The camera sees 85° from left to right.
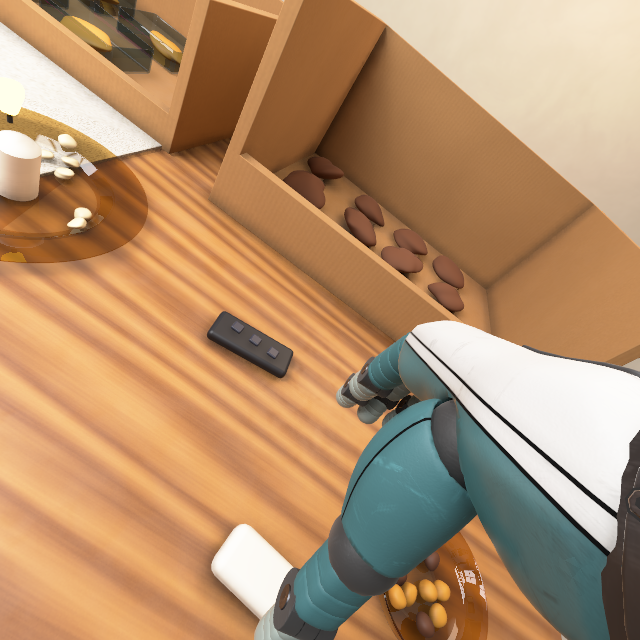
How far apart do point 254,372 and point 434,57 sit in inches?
69.54

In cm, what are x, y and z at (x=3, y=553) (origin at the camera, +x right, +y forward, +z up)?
(-27.2, 29.7, -20.1)

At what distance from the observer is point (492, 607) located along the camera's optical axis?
51.5 centimetres

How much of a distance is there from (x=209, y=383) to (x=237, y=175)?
436mm

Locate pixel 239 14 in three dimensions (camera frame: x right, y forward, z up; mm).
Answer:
(-159, 681, 602)

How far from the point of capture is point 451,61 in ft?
5.153

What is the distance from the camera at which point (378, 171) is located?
3.892 ft

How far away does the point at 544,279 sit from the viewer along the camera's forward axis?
1.015 metres

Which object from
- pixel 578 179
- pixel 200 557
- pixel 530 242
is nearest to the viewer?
pixel 200 557

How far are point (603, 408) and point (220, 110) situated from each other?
995 millimetres

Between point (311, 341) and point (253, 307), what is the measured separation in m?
0.126

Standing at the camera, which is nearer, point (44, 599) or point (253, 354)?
point (44, 599)

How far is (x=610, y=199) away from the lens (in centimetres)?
166.3

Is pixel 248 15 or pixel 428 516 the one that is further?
pixel 248 15

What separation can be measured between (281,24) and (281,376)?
1.808 feet

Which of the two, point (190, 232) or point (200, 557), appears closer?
point (200, 557)

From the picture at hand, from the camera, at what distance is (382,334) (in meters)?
0.794

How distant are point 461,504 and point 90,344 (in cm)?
48.5

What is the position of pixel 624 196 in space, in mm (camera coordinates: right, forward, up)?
(1445, 1639, 586)

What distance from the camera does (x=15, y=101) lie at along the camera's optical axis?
1.387 feet

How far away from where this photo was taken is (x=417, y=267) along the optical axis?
97.5 cm

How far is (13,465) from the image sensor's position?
334mm

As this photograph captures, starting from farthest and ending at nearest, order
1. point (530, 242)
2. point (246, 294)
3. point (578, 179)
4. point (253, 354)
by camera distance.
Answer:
point (578, 179)
point (530, 242)
point (246, 294)
point (253, 354)
